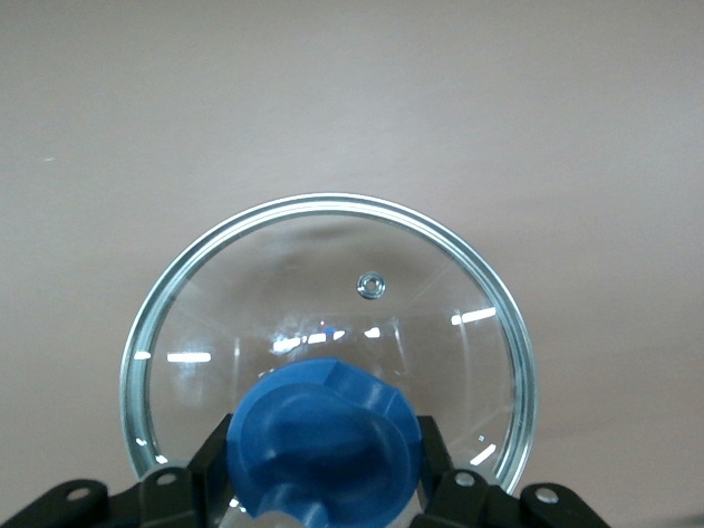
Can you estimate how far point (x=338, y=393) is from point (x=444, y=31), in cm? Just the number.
25.9

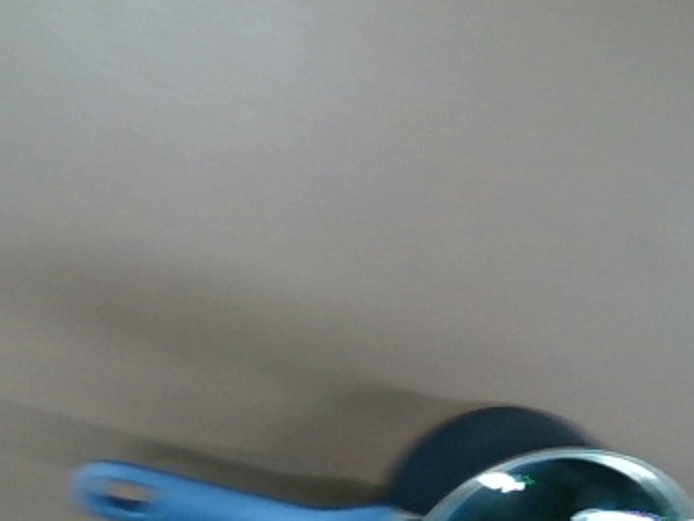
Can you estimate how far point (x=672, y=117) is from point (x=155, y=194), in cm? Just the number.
30.5

